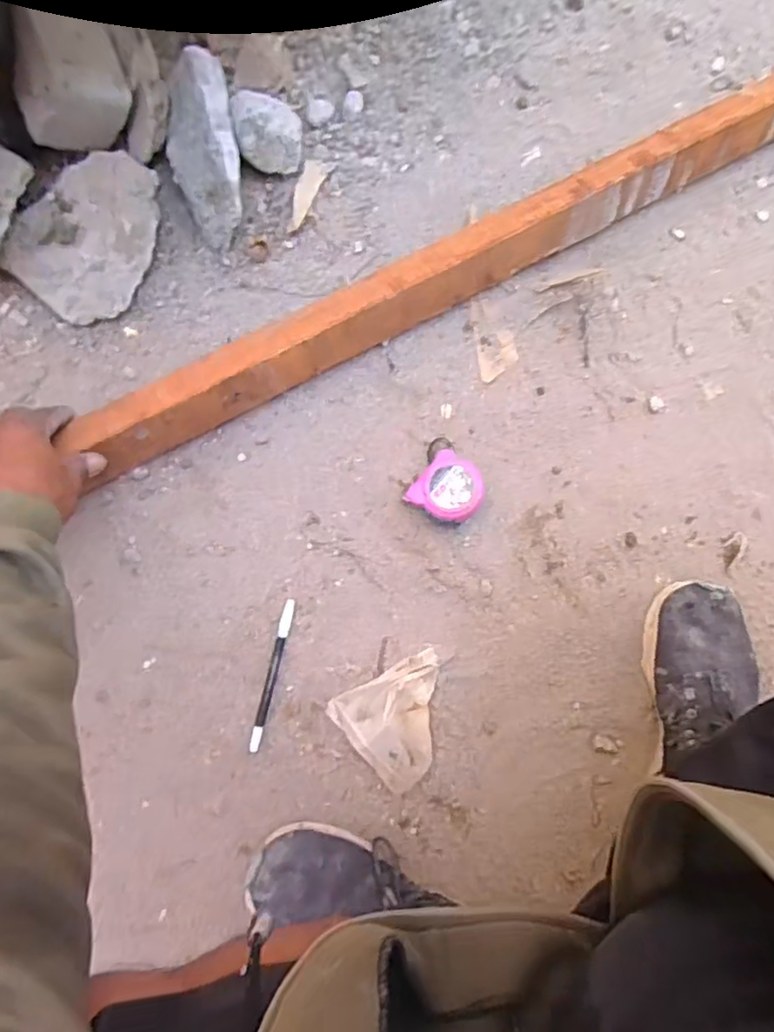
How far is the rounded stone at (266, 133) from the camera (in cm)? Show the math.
Edge pixels: (266, 94), (266, 175)
Physical span across the view ≈ 8.1 cm
Apparent span = 175 - 94 = 81 px
Focal length ≈ 600 px
Distance = focal length · physical span / apparent span = 600 · 8.1 / 81 = 60.0 cm
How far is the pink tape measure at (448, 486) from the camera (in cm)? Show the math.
Edge pixels: (448, 441), (413, 506)
Physical span across the view ≈ 7.5 cm
Apparent span = √((448 - 413)² + (506 - 441)²) = 74 px
Distance = focal length · physical span / apparent span = 600 · 7.5 / 74 = 60.8 cm
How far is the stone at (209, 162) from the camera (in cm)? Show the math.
Edge pixels: (184, 48), (222, 253)
Physical span across the view ≈ 20.2 cm
Apparent span = √((222 - 184)² + (253 - 48)²) = 208 px
Distance = focal length · physical span / apparent span = 600 · 20.2 / 208 = 58.3 cm
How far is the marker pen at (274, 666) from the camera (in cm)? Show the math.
Edge pixels: (292, 598), (252, 754)
Physical span across the view ≈ 15.6 cm
Apparent span = √((292 - 252)² + (754 - 598)²) = 161 px
Distance = focal length · physical span / apparent span = 600 · 15.6 / 161 = 58.1 cm
